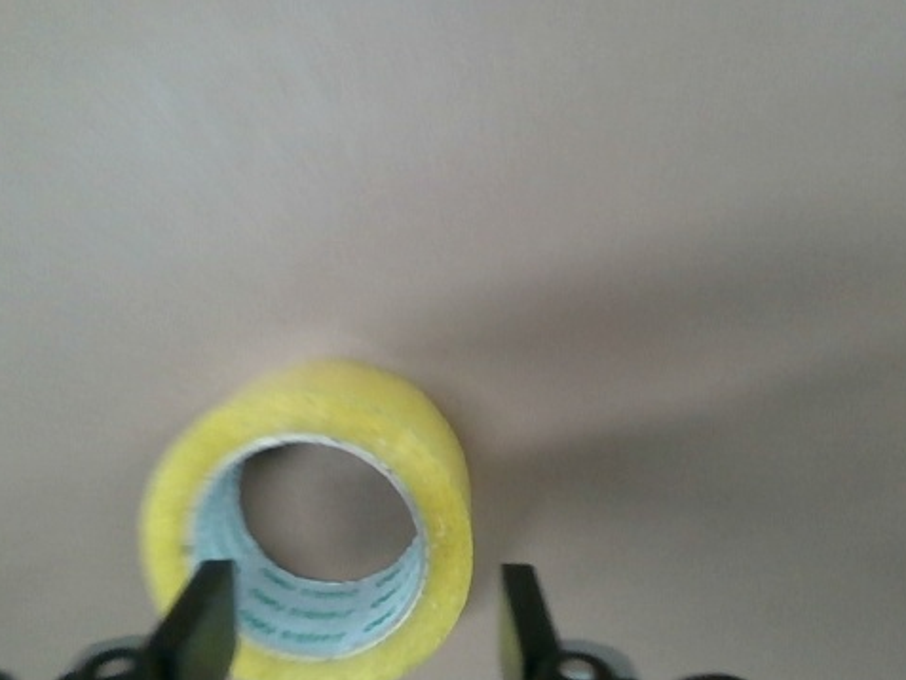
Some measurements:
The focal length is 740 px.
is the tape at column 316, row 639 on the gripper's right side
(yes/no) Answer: no
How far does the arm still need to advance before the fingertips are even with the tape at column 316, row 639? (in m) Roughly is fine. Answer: Only counting the approach direction, the tape at column 316, row 639 is forward of the fingertip plane by 0.08m.
